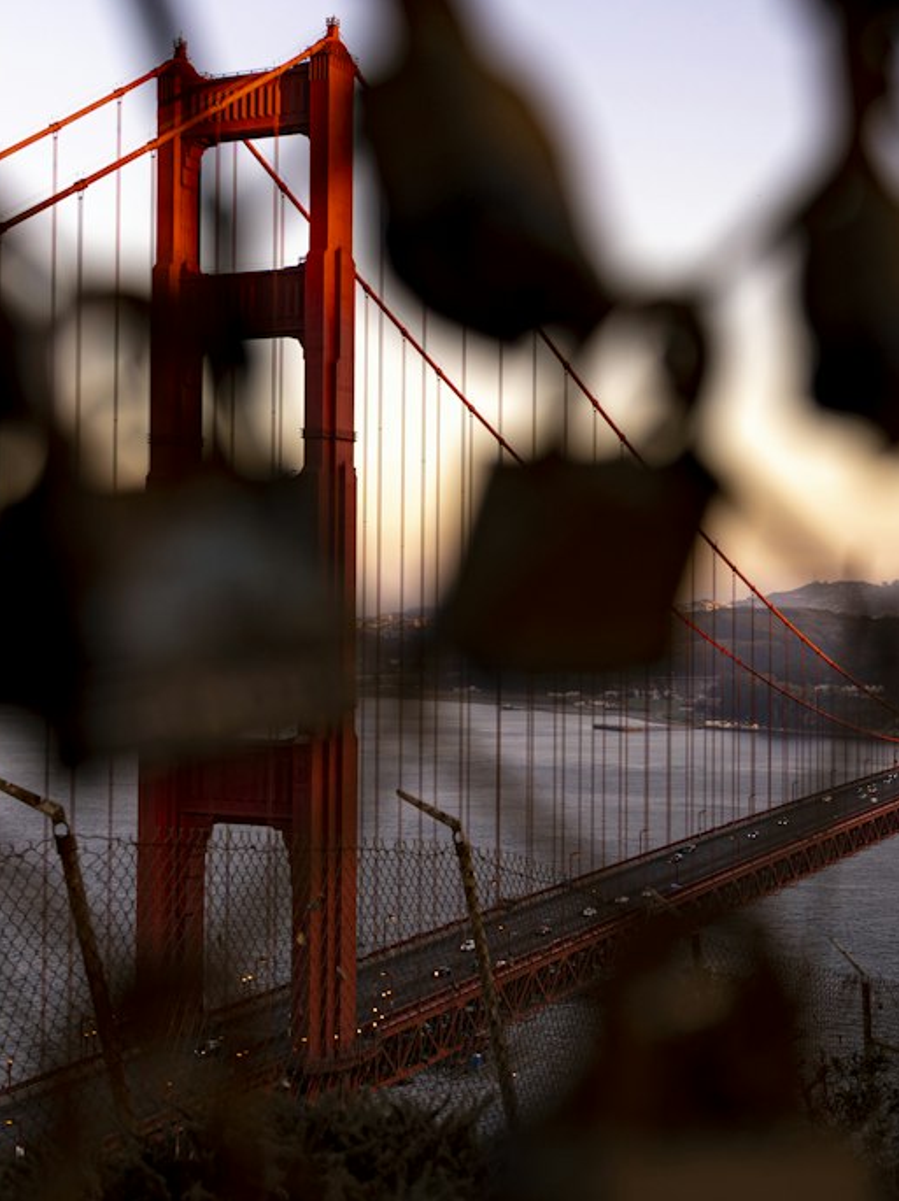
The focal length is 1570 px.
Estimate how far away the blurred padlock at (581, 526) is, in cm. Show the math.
Opposite edges: (683, 297), (532, 684)
True size ≈ 6.7 cm
Size in pixels = √((683 - 532)² + (684 - 297)²) = 415 px
Depth = focal length × true size / size in pixels = 1570 × 6.7 / 415 = 25.3 cm
